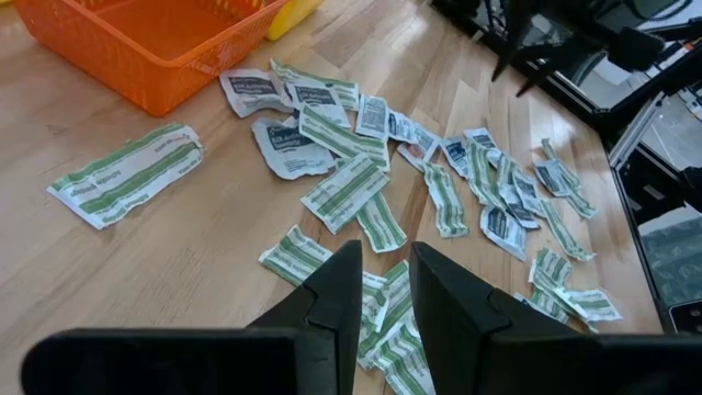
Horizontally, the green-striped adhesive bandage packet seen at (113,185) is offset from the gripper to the left.
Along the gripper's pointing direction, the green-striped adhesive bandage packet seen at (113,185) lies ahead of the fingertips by 9.1 cm.
